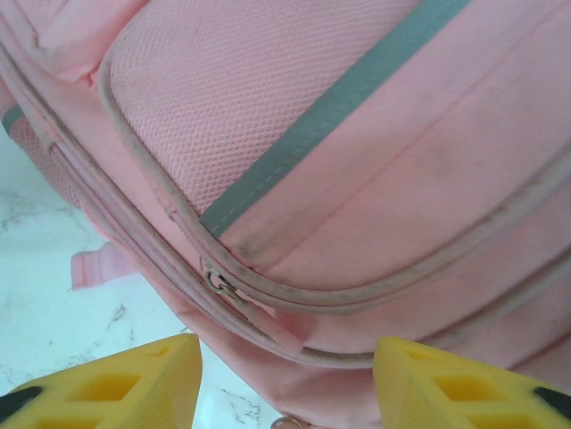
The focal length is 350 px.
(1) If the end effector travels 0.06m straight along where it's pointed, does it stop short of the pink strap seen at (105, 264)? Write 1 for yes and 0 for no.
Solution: 1
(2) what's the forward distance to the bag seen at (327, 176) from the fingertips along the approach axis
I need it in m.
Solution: 0.038m
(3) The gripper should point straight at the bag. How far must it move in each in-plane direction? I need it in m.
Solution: right by 0.013m; up by 0.035m
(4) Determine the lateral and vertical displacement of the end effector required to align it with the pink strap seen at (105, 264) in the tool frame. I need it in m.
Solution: left by 0.135m; down by 0.072m
